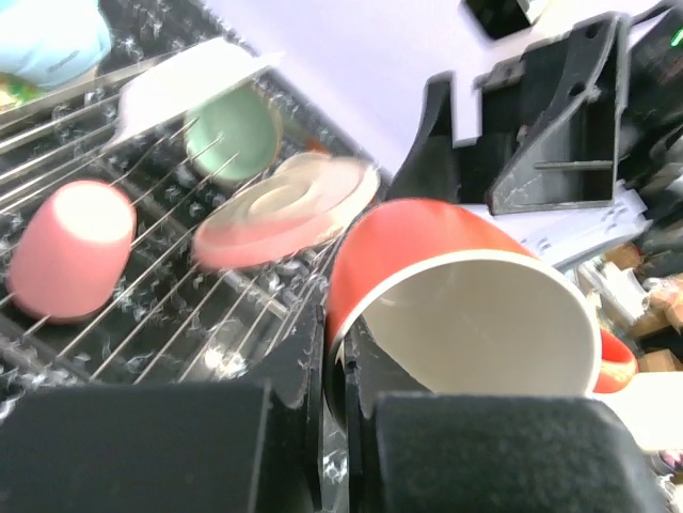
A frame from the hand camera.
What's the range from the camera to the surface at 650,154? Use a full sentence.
In camera coordinates, the surface at 650,154 has a depth of 31.9 centimeters.
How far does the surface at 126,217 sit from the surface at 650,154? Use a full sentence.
A straight line from the surface at 650,154 to the surface at 126,217 would be 40.2 centimeters long.
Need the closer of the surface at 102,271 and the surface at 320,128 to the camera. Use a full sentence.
Comparing the surface at 102,271 with the surface at 320,128, the nearer to the camera is the surface at 102,271.
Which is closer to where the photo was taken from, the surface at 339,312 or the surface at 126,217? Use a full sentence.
Weighing the surface at 339,312 against the surface at 126,217 for camera distance, the nearer is the surface at 339,312.
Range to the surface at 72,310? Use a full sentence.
The camera sees the surface at 72,310 at a depth of 33.7 centimeters.
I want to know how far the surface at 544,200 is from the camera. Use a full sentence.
The range from the camera to the surface at 544,200 is 22.5 centimeters.
